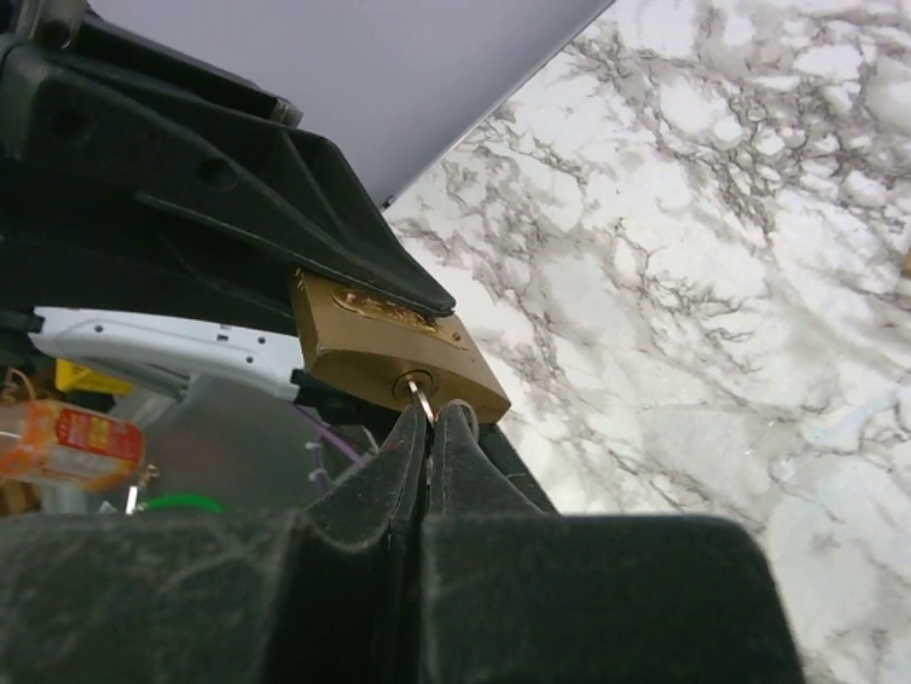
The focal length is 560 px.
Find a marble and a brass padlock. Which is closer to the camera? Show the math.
Marble: pixel (669, 235), depth ≈ 52.1 cm
Brass padlock: pixel (365, 345), depth ≈ 14.5 cm
Depths: 14.5 < 52.1
Closer: brass padlock
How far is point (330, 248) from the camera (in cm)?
16.1
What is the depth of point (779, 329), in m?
0.447
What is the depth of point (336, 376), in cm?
14.4
